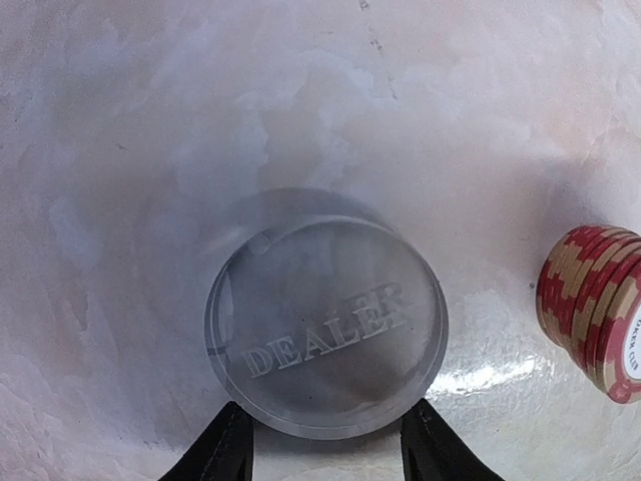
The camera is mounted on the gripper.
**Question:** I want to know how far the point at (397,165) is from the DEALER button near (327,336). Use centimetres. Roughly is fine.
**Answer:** ~5 centimetres.

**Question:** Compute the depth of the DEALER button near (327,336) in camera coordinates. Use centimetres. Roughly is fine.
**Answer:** ~9 centimetres.

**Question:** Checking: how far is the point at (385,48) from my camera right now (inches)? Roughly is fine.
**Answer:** ~3 inches.

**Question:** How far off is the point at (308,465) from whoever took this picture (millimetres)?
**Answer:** ~99 millimetres.

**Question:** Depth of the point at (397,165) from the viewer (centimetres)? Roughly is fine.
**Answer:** ~9 centimetres.

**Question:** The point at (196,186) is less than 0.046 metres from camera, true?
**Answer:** No.

